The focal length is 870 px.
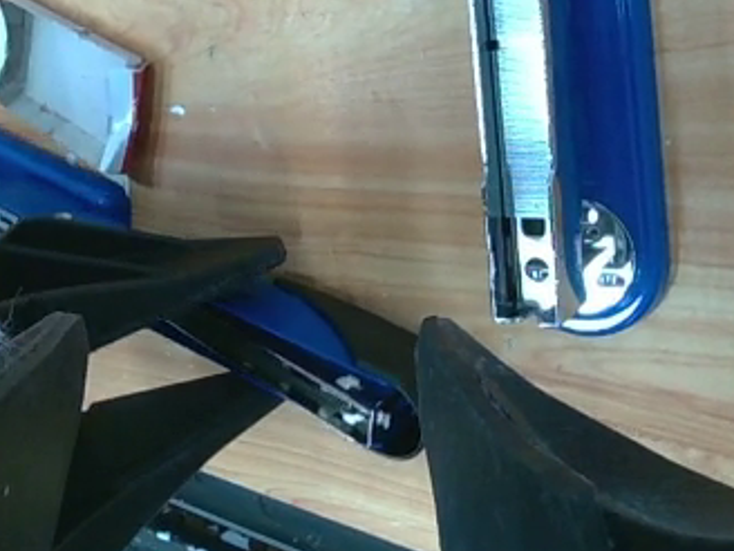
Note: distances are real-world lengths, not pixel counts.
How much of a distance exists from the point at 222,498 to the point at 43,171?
14.4 cm

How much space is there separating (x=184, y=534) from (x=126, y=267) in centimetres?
15.7

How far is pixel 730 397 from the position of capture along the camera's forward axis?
0.678 ft

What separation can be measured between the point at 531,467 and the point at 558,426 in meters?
0.01

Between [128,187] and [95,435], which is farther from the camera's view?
[128,187]

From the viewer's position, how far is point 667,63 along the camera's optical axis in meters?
0.19

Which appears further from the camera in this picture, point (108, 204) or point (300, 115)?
point (108, 204)

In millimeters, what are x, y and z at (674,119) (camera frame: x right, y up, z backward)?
(66, 34, -193)

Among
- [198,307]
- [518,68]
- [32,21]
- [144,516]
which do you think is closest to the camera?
[518,68]

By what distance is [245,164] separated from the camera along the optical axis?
26.7 cm

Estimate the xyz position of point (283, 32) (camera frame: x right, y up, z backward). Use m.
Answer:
(-0.024, 0.069, -0.243)

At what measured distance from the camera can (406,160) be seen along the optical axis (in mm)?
235

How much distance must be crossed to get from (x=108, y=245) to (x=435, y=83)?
10.9 centimetres

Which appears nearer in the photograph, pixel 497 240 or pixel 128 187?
pixel 497 240

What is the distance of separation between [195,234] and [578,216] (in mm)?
145

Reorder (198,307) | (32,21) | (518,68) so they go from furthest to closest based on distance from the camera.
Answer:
(32,21)
(198,307)
(518,68)

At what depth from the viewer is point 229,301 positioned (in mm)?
259

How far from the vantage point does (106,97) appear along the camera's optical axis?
0.29 metres

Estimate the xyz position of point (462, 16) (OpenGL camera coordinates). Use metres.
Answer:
(0.023, 0.063, -0.212)

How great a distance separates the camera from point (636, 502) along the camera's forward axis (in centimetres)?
7.7

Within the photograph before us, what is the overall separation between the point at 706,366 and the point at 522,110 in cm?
7.6

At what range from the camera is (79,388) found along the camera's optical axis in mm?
143

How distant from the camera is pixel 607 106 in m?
0.19
